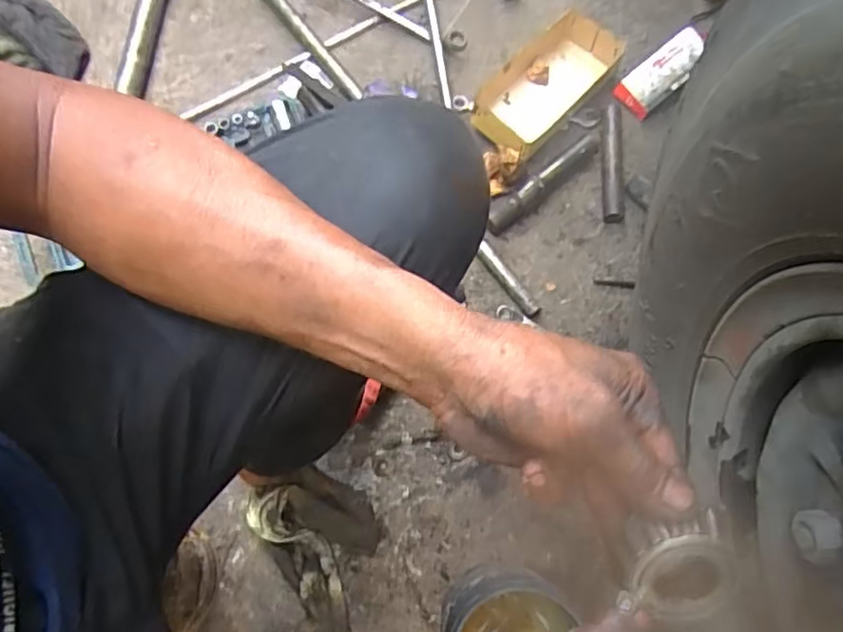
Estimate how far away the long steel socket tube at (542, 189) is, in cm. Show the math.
Edges: (488, 226), (599, 143)
Physical size ~ 18.5 cm
Size in pixels = sqrt((599 - 488)**2 + (226 - 143)**2) = 139 px
Focal length ~ 610 px
Distance from the camera = focal length * physical size / size in pixels = 610 * 18.5 / 139 = 81.2 cm
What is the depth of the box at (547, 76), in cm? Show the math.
Edges: (600, 24), (487, 139)
Physical size ~ 21.9 cm
Size in pixels = sqrt((600 - 487)**2 + (139 - 24)**2) = 161 px
Distance from the camera = focal length * physical size / size in pixels = 610 * 21.9 / 161 = 83.0 cm
